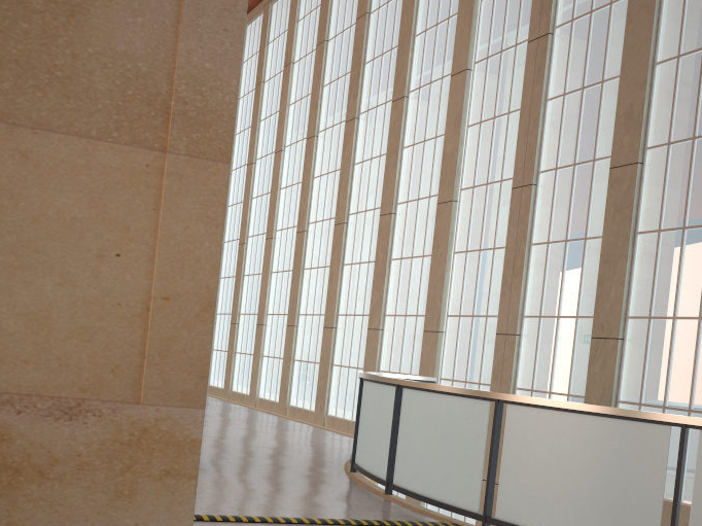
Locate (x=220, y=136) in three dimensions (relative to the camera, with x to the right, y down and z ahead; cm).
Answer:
(-109, -105, 768)

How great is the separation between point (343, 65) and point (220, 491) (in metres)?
23.1

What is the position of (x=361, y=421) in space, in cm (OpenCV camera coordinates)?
(19, 270, 1540)

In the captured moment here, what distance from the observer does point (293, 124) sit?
120 feet

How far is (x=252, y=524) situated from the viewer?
33.1ft

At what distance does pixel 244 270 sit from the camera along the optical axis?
39418 mm

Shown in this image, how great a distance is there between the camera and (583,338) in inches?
771

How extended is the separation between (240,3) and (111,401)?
3476mm

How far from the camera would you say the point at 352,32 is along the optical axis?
32.6 m

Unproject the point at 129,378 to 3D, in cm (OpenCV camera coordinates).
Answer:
(-180, 93, 726)

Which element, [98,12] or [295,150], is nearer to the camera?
[98,12]

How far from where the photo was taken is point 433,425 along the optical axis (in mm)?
12530

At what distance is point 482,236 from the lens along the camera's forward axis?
2350 centimetres

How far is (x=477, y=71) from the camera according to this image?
25.0 meters

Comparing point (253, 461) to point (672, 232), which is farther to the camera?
point (672, 232)

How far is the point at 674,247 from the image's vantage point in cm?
1776

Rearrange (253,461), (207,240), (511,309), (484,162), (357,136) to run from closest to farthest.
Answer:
1. (207,240)
2. (253,461)
3. (511,309)
4. (484,162)
5. (357,136)

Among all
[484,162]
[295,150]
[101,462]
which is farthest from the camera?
[295,150]

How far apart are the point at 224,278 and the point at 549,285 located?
23.2 m

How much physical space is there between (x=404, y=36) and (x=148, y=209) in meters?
22.5

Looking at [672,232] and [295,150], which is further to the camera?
[295,150]

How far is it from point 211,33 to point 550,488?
6.46 metres

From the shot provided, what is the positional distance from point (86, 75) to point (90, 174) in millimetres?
772
